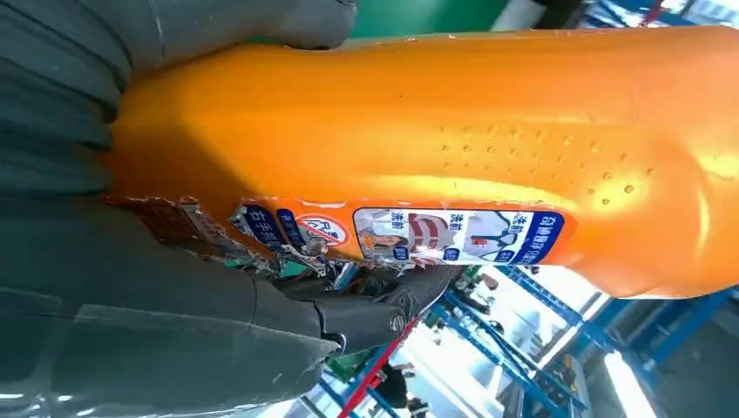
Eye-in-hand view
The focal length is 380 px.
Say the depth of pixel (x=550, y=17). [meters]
0.616 meters
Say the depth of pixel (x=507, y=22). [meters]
0.671 meters
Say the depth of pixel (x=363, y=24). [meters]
0.397 meters
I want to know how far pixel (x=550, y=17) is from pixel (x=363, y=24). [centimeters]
39.5 centimeters
